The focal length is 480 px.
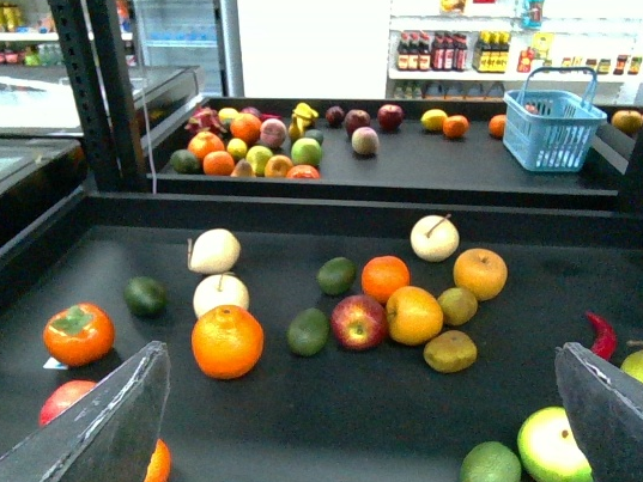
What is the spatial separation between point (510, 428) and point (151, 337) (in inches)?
20.77

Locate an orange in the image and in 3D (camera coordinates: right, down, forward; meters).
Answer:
(384, 278), at (0.105, 0.062, 0.788)

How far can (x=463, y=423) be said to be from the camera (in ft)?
1.943

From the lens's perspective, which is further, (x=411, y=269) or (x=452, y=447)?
(x=411, y=269)

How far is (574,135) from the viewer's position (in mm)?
1508

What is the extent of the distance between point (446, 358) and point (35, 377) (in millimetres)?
576

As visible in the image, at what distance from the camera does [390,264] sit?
0.804 m

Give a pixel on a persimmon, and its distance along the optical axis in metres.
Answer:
[78,333], 0.644 metres

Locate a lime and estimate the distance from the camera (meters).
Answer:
(491,475), 0.484 meters

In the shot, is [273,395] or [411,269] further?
[411,269]

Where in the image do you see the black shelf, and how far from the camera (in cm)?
(295,439), 57.3 cm

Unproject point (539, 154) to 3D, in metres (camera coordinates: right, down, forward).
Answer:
(0.709, -0.280, 1.553)

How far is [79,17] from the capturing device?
33.82 inches

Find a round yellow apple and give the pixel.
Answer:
(481, 273)

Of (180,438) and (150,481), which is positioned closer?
(150,481)

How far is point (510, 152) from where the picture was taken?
1747 millimetres

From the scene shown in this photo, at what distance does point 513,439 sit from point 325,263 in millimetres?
474

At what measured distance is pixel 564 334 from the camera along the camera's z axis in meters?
0.746

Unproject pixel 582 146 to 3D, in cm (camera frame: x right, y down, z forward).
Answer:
(83.3, -30.2, 152.1)

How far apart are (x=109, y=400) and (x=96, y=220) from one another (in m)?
1.093

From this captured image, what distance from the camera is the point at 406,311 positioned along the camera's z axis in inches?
27.49

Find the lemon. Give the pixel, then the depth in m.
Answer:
(242, 150), 1.549 m

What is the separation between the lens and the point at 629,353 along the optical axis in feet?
2.347
